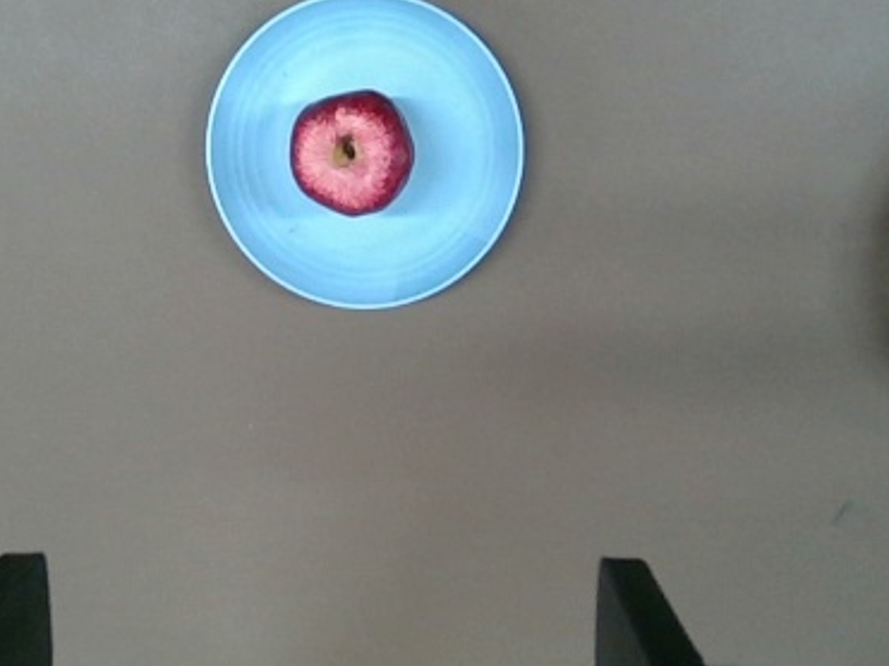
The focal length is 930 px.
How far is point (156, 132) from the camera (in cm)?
60.8
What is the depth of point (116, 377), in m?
0.638
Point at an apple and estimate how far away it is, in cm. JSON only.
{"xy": [351, 144], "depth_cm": 52.3}
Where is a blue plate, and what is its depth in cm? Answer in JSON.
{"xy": [343, 41], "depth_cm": 58.7}
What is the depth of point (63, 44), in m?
0.599
